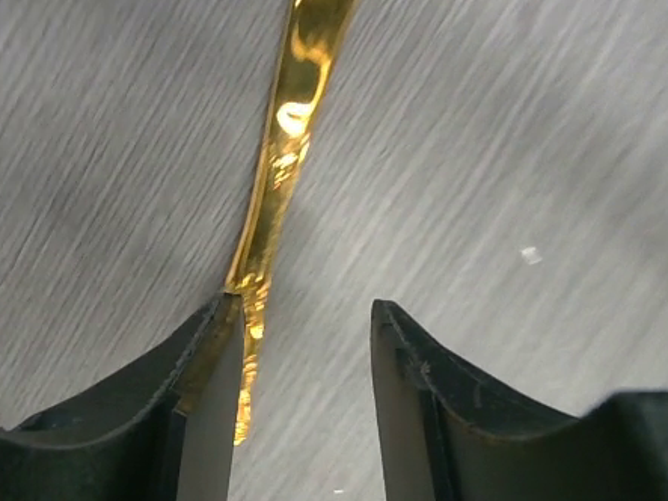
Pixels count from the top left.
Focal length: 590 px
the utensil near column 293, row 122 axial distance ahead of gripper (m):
0.061
